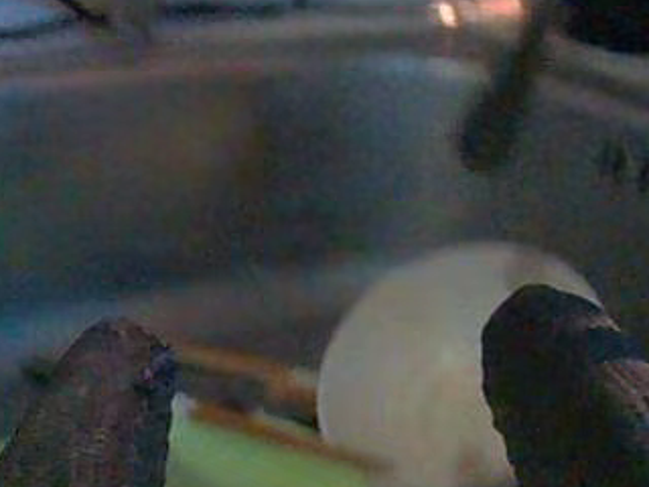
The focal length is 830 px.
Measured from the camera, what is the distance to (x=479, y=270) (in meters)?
0.47

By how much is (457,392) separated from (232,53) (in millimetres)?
250

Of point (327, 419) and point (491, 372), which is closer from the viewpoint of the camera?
point (491, 372)

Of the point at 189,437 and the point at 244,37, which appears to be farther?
the point at 244,37

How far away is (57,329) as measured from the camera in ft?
1.62

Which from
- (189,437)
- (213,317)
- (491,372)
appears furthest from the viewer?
(213,317)

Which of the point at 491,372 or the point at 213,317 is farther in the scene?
the point at 213,317

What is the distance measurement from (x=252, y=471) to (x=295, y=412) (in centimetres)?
6.0

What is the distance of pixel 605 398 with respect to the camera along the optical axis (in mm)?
77

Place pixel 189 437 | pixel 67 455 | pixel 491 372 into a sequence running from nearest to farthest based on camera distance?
pixel 67 455
pixel 491 372
pixel 189 437

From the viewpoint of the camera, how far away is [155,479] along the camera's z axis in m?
0.08

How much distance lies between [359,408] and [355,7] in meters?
0.33

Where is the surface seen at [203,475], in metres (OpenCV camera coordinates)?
(-0.062, 0.121, 0.414)

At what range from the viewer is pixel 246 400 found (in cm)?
48.3

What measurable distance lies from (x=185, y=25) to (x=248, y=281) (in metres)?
0.18

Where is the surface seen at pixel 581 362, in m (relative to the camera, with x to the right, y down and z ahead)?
(0.026, 0.012, 0.083)

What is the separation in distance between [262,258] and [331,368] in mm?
117

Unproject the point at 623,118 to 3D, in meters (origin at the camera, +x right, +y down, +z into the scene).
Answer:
(0.175, -0.072, 0.496)

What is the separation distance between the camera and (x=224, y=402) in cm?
48.1

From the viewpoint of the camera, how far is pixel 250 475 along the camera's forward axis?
1.374 feet

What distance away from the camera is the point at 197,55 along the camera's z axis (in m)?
0.51

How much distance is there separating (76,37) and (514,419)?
470 millimetres

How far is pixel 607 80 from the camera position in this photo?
21.12 inches
